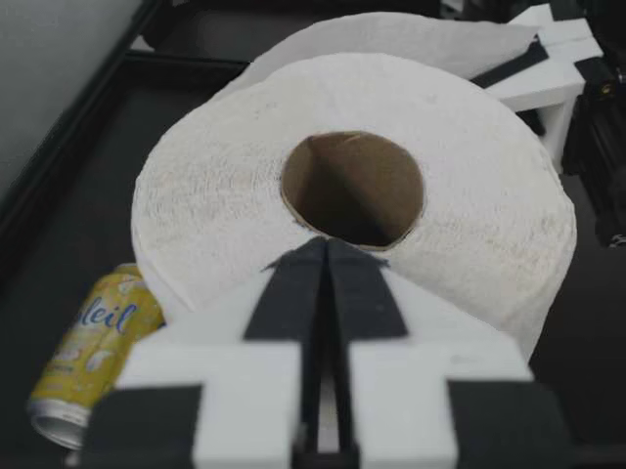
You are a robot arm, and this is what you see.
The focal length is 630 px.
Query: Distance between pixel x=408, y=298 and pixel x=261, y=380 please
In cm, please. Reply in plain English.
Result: roughly 2.7 cm
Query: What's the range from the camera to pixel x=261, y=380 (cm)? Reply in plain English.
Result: The camera is 6.3 cm from pixel x=261, y=380.
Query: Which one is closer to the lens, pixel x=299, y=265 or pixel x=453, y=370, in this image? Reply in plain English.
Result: Closer: pixel x=453, y=370
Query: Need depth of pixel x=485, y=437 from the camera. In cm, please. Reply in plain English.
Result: About 5.6 cm.
